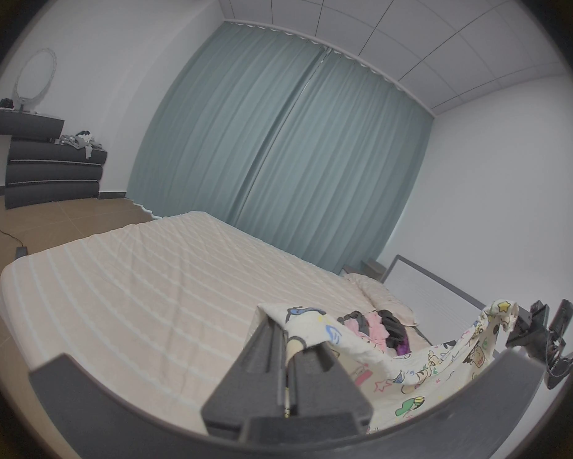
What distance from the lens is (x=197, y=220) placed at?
1.123 metres

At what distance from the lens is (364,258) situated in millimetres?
1873

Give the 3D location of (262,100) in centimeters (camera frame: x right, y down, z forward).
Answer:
(-25.5, -137.8, 142.2)

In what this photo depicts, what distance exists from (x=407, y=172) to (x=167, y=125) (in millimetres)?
2958

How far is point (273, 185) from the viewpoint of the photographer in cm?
160.4

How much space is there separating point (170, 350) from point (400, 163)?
2376 mm

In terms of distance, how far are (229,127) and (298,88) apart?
2.866 ft

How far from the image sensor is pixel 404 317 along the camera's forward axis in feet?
3.125

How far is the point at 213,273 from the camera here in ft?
2.150

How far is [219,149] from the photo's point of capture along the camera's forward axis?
1504 millimetres

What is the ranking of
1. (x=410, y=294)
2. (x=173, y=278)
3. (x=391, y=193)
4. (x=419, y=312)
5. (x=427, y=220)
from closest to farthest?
(x=173, y=278) → (x=419, y=312) → (x=410, y=294) → (x=427, y=220) → (x=391, y=193)

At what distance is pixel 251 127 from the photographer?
1.476 meters

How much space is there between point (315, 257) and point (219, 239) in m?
1.089

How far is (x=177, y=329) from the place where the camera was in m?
0.334

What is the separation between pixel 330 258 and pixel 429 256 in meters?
1.006

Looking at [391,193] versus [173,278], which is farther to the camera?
[391,193]

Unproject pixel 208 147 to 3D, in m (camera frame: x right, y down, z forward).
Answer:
(-0.834, -0.873, 1.494)

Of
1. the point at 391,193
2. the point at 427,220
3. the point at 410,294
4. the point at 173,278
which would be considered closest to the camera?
the point at 173,278

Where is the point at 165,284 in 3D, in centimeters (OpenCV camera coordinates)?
(-40.5, 18.7, 44.5)

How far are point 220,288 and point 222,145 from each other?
1.495 metres

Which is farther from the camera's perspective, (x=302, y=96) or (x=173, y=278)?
(x=302, y=96)

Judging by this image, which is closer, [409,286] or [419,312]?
[419,312]

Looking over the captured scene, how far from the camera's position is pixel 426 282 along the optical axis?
1046 mm
